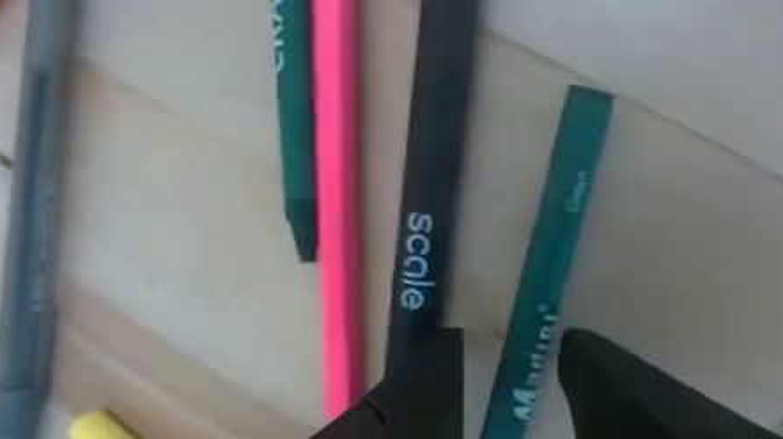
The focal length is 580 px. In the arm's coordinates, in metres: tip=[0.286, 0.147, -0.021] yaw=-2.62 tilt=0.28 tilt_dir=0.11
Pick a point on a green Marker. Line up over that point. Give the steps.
Green Marker: pixel (539, 300)
Going straight down, the gripper lands at: (521, 350)
Gap right in the picture ≈ 0.004 m
Gap up in the picture ≈ 0.013 m
Picture right, in the arm's axes = (cos(yaw), sin(yaw)) = (cos(-2.62), sin(-2.62)) = (-0.867, -0.498)
Picture up, in the arm's axes = (-sin(yaw), cos(yaw)) = (0.498, -0.867)
Move = gap right · picture right + gap up · picture up = 0.004 · (-0.867, -0.498) + 0.013 · (0.498, -0.867) = (0.003, -0.013) m
Target = tip + move = (0.286, 0.147) + (0.003, -0.013) = (0.289, 0.134) m
Length of the move = √(0.003² + (-0.013)²) = 0.013 m
Lined up before moving (within 0.02 m)? 0.013 < 0.02, so yes
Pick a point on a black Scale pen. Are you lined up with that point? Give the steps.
Black Scale pen: pixel (434, 140)
Going straight down, the gripper lands at: (521, 350)
Gap right in the picture ≈ -0.014 m
Gap up in the picture ≈ 0.039 m
Picture right, in the arm's axes = (cos(yaw), sin(yaw)) = (cos(-2.62), sin(-2.62)) = (-0.867, -0.498)
Picture up, in the arm's axes = (-sin(yaw), cos(yaw)) = (0.498, -0.867)
Move = gap right · picture right + gap up · picture up = -0.014 · (-0.867, -0.498) + 0.039 · (0.498, -0.867) = (0.032, -0.027) m
Target = tip + move = (0.286, 0.147) + (0.032, -0.027) = (0.318, 0.120) m
Length of the move = √(0.032² + (-0.027)²) = 0.042 m
Lined up (within 0.02 m)? 0.042 ≥ 0.02, so no
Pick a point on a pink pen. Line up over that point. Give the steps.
Pink pen: pixel (333, 160)
Going straight down, the gripper lands at: (521, 350)
Gap right in the picture ≈ -0.032 m
Gap up in the picture ≈ 0.036 m
Picture right, in the arm's axes = (cos(yaw), sin(yaw)) = (cos(-2.62), sin(-2.62)) = (-0.867, -0.498)
Picture up, in the arm's axes = (-sin(yaw), cos(yaw)) = (0.498, -0.867)
Move = gap right · picture right + gap up · picture up = -0.032 · (-0.867, -0.498) + 0.036 · (0.498, -0.867) = (0.046, -0.015) m
Target = tip + move = (0.286, 0.147) + (0.046, -0.015) = (0.332, 0.132) m
Length of the move = √(0.046² + (-0.015)²) = 0.048 m
Lined up before moving (within 0.02 m)? 0.048 ≥ 0.02, so no
